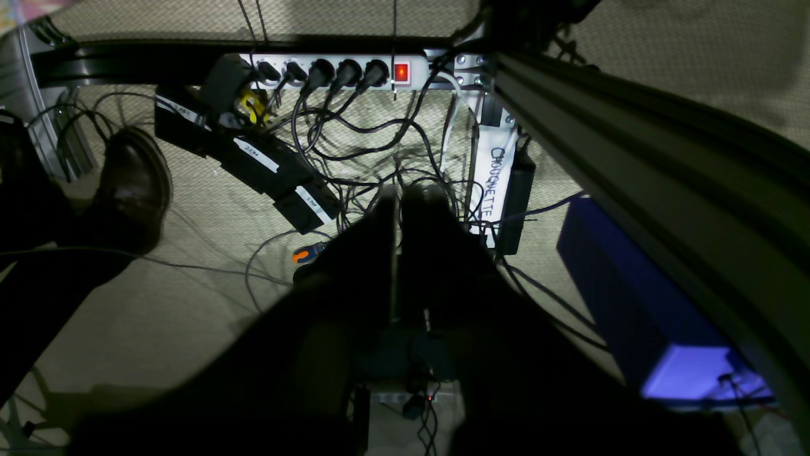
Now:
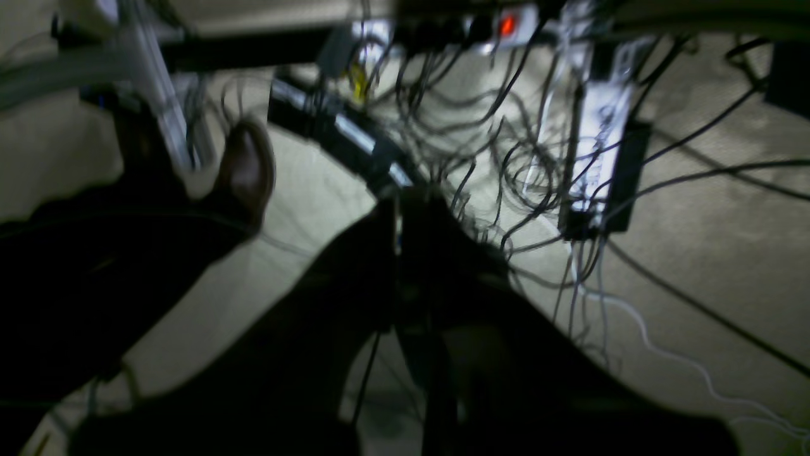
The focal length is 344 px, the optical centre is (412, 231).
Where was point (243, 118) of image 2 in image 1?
[126, 127]
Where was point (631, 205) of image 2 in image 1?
[521, 228]
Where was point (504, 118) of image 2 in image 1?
[408, 146]
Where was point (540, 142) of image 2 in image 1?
[443, 170]
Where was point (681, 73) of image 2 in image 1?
hidden
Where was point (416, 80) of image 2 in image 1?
[321, 106]
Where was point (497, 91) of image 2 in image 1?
[400, 121]
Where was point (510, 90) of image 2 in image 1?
[413, 121]
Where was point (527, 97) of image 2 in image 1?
[430, 128]
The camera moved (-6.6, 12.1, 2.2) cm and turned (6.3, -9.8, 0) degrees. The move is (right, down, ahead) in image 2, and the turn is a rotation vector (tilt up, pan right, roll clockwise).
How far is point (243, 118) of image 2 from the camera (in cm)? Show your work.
Same point in image 1: (126, 127)
Lens distortion: small
Corrected for the turn = (126, 127) rotated by (-6.3, 9.8, 0) degrees = (219, 176)
Parallax in y = 176 - 118 = 58 px
Pixels from centre = 176 - 231 = -55 px
Depth = (focal length · move down - pixels from centre · move ahead) / parallax = (344 · 12.1 - (-55) · 2.2) / 58 = (4162.4 - (-121)) / 58 = 4283.4 / 58 = 73.9 cm
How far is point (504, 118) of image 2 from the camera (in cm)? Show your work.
Same point in image 1: (408, 146)
Lens distortion: small
Corrected for the turn = (408, 146) rotated by (-6.3, 9.8, 0) degrees = (467, 185)
Parallax in y = 185 - 118 = 67 px
Pixels from centre = 185 - 231 = -46 px
Depth = (focal length · move down - pixels from centre · move ahead) / parallax = (344 · 12.1 - (-46) · 2.2) / 67 = (4162.4 - (-101.2)) / 67 = 4263.6 / 67 = 63.6 cm
